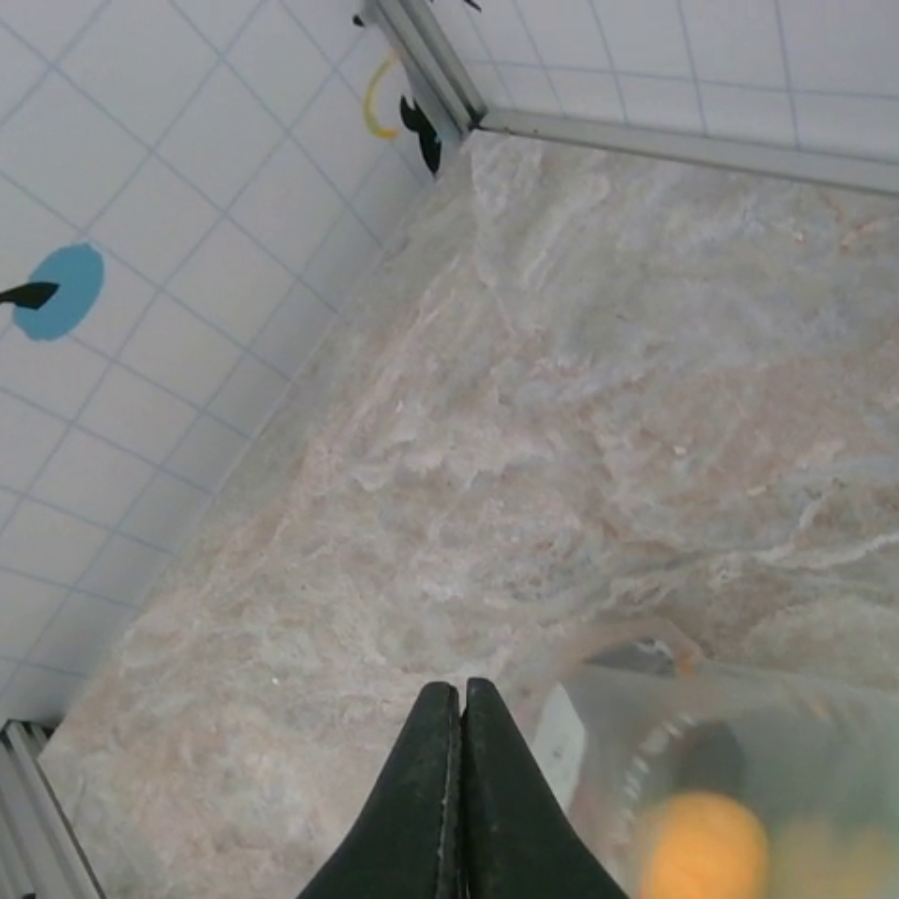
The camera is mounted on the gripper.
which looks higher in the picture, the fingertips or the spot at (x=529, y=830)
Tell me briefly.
In the picture, the fingertips appear higher than the spot at (x=529, y=830).

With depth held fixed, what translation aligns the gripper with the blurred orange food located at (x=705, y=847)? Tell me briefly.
Needs 10cm right and 20cm down to point at the blurred orange food located at (x=705, y=847).

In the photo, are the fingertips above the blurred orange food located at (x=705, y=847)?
Yes.

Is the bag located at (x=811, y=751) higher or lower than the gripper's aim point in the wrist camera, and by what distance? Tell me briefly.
Moving 21cm down aligns it.

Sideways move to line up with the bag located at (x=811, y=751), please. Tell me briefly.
About 17cm right, I think.

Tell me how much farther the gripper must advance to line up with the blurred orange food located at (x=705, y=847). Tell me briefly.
12cm from the fingertips.

